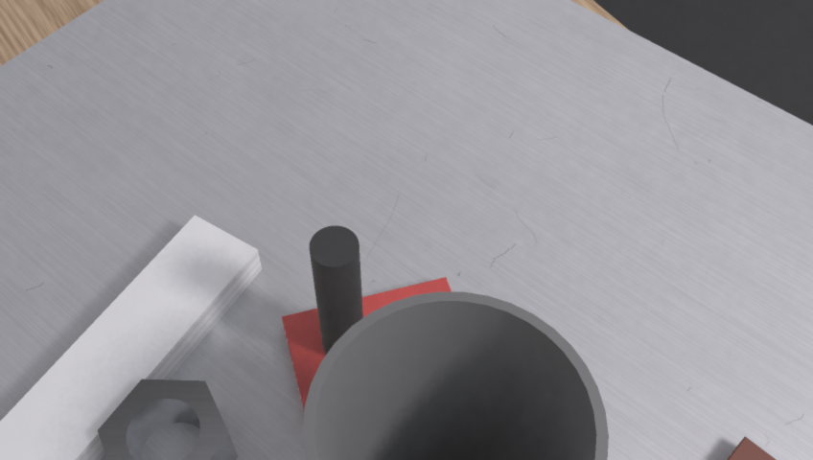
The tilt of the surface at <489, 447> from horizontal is 83 deg.
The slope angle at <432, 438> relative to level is 83 deg.
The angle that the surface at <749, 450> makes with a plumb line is 90 deg.
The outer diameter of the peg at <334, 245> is 0.016m.
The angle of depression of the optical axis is 55 deg.
